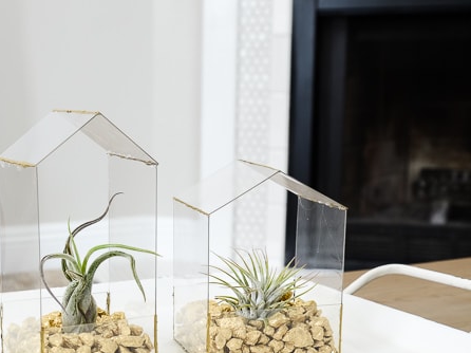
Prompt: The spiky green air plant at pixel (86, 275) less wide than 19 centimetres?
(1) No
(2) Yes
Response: 2

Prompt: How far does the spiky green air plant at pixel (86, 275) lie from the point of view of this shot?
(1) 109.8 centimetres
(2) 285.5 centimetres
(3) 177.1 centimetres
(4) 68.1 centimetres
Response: 1

